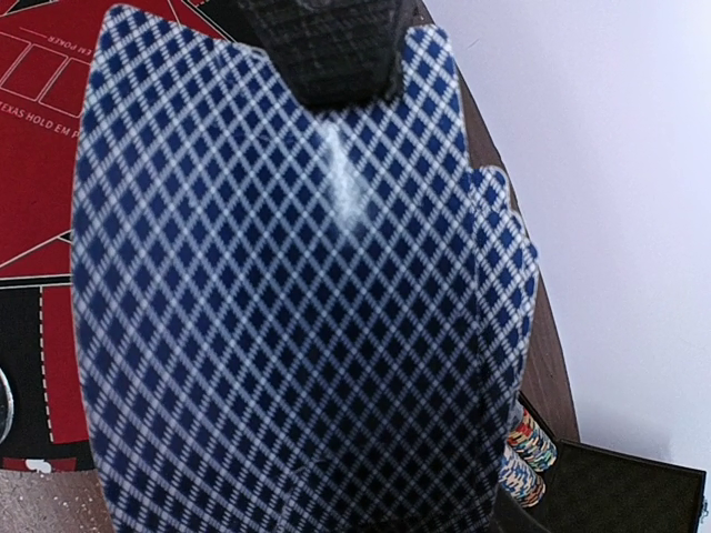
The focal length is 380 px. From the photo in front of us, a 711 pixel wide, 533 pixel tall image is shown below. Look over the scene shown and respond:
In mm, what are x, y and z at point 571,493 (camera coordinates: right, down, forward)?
(231, 253, 317)

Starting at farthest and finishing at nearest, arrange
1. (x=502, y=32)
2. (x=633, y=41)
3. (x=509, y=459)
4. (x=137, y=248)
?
1. (x=502, y=32)
2. (x=633, y=41)
3. (x=509, y=459)
4. (x=137, y=248)

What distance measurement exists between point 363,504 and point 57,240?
21.7 centimetres

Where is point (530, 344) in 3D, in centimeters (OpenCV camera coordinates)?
(20.8, 10.0, 42.5)

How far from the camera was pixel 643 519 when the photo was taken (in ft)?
0.858

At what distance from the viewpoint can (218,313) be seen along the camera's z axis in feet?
0.165

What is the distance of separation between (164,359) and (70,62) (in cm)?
27.8

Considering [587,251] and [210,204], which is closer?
[210,204]

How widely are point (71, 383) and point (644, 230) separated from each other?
55.9 centimetres

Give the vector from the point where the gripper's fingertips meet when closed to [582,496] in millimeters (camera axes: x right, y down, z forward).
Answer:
(242, 202, 218)

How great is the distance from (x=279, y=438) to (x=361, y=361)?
0.018m

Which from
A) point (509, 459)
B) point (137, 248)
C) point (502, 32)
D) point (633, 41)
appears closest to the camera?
point (137, 248)

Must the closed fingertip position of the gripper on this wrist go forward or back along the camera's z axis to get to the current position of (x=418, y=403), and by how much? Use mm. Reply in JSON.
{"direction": "back", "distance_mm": 33}

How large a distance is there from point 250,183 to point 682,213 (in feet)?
1.594

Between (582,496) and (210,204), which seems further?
(582,496)

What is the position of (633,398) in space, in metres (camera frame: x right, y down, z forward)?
(0.378, 0.187, 0.406)

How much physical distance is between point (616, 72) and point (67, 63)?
1.830 ft

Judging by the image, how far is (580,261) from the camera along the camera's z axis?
1.453 ft

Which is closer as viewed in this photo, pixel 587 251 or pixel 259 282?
pixel 259 282

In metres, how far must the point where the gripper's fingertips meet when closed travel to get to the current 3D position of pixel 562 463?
0.382

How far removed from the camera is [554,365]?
456 millimetres

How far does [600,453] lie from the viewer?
1.097 ft

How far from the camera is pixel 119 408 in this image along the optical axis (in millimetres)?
43

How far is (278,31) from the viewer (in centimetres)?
5.0

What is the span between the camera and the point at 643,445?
0.395m

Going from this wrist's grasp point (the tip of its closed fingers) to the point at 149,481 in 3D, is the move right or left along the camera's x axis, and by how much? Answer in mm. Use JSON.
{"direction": "left", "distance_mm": 34}

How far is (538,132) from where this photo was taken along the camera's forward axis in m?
0.450
